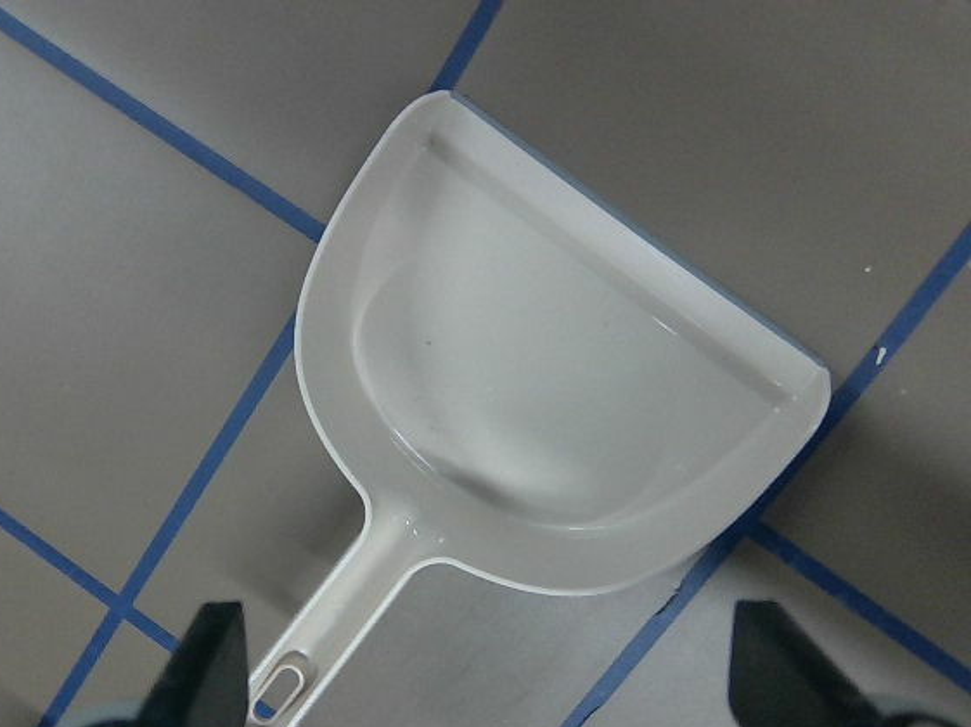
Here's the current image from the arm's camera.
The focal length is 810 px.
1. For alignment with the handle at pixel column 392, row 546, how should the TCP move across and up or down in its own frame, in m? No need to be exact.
Left: 0.03 m and down: 0.06 m.
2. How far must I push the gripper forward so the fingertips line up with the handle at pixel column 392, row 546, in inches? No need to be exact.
About 7 in.
